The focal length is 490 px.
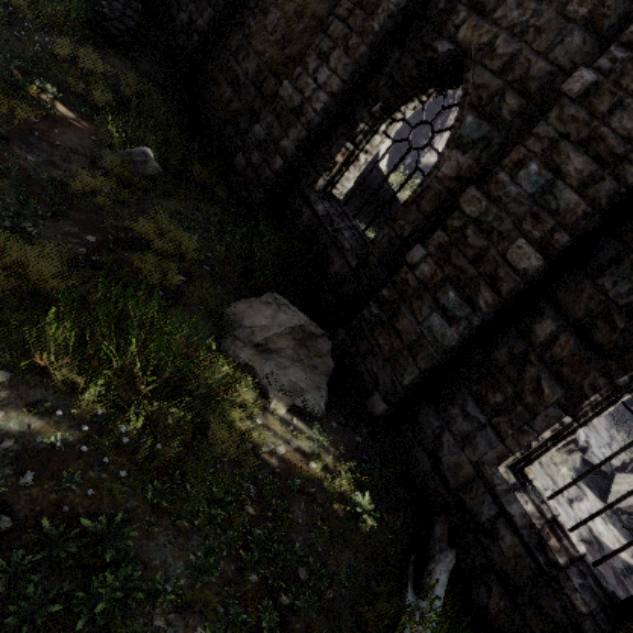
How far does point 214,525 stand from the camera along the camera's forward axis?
4235mm

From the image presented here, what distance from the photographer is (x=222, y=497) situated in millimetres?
4474

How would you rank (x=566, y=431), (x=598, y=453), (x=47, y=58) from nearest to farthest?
(x=566, y=431) → (x=47, y=58) → (x=598, y=453)

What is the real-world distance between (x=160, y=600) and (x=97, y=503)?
86 centimetres

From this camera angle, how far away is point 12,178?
22.0 ft

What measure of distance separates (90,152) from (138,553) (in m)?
6.77

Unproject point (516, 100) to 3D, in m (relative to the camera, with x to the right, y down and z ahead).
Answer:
(2.53, -2.71, 5.84)

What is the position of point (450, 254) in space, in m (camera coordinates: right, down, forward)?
(1.67, -0.78, 5.89)

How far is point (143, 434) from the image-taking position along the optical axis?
14.8 ft

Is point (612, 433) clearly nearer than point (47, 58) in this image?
No

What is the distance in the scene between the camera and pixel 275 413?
559 cm

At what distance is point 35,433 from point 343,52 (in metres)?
6.99

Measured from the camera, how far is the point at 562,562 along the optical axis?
5.01 m

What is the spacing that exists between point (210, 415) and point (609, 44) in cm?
590

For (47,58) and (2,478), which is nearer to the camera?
(2,478)

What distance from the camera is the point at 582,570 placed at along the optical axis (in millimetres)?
5005

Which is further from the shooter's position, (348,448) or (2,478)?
(348,448)

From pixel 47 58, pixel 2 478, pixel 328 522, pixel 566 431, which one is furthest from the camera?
pixel 47 58

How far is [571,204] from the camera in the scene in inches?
194

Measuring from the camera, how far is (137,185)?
7700 mm

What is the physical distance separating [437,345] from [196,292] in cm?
315

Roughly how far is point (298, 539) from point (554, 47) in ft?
20.4

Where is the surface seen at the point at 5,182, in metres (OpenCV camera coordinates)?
(-4.04, -1.76, 6.53)
